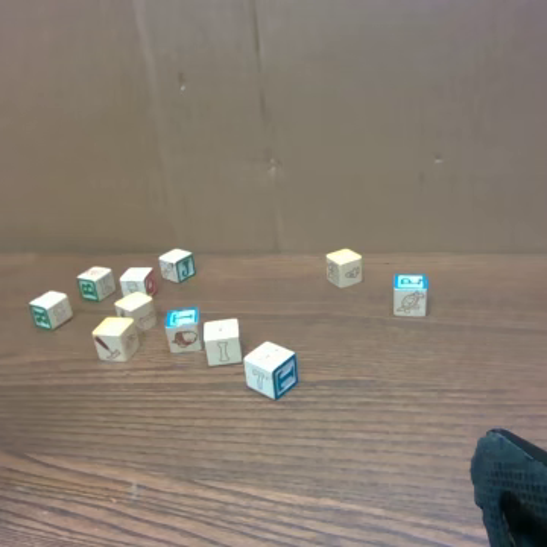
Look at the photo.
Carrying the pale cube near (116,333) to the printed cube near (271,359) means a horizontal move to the right in the frame.
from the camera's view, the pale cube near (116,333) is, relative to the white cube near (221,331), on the left.
